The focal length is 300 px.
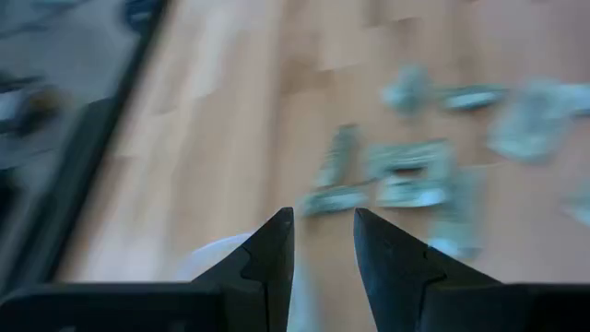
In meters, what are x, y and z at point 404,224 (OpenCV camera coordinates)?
(0.073, 0.038, 0.203)

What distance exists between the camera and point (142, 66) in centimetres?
42.2

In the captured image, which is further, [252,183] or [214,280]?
[252,183]

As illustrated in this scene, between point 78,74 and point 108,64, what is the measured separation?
0.952 feet

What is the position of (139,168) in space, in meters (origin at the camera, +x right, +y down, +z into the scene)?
(-0.180, -0.001, 0.338)

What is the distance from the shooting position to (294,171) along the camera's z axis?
0.838 feet

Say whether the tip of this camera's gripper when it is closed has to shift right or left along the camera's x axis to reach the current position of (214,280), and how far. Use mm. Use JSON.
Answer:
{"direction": "left", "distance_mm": 26}

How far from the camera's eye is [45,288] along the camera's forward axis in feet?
0.115

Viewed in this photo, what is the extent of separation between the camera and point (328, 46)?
301 millimetres

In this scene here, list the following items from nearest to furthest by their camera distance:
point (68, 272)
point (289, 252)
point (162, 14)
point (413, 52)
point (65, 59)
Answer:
point (289, 252) → point (413, 52) → point (68, 272) → point (162, 14) → point (65, 59)

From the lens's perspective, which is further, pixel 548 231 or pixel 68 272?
pixel 68 272

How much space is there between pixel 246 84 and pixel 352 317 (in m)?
0.248

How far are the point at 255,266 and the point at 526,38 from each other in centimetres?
27.0

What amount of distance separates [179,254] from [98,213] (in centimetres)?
13.8

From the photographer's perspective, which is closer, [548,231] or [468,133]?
[548,231]

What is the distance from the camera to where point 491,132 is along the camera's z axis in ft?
0.671

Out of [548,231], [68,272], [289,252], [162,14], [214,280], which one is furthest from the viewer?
[162,14]

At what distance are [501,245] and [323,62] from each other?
0.215 meters

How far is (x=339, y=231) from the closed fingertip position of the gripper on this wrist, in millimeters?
114

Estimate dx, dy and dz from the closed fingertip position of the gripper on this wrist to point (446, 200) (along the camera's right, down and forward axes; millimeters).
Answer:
(85, 1, 79)

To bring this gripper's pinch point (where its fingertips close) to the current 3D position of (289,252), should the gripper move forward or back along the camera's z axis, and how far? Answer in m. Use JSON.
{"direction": "back", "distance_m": 0.025}

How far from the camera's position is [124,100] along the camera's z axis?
39.6 cm

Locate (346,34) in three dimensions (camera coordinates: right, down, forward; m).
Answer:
(0.049, -0.135, 0.298)

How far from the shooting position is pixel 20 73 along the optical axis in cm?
253.3

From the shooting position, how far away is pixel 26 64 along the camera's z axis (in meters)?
2.581

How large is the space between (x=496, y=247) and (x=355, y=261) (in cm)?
8.6

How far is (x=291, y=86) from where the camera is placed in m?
0.298
